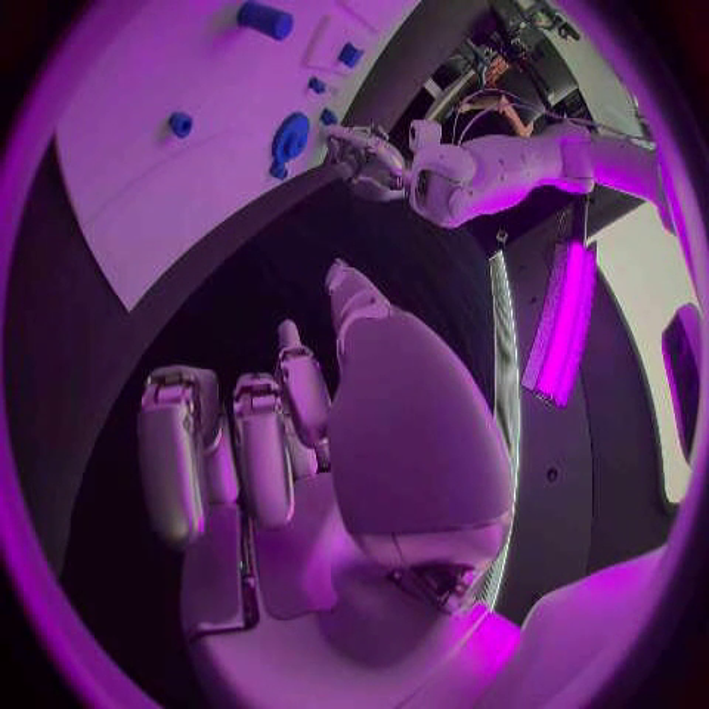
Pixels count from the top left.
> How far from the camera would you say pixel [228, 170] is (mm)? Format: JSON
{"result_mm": 157}
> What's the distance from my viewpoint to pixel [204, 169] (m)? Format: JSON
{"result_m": 0.127}
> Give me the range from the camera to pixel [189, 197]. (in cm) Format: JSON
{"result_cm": 13.4}
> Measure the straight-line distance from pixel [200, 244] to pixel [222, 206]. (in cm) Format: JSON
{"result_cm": 5.2}
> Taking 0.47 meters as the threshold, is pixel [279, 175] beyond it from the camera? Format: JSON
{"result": false}
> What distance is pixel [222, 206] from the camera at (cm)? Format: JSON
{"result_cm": 19.0}
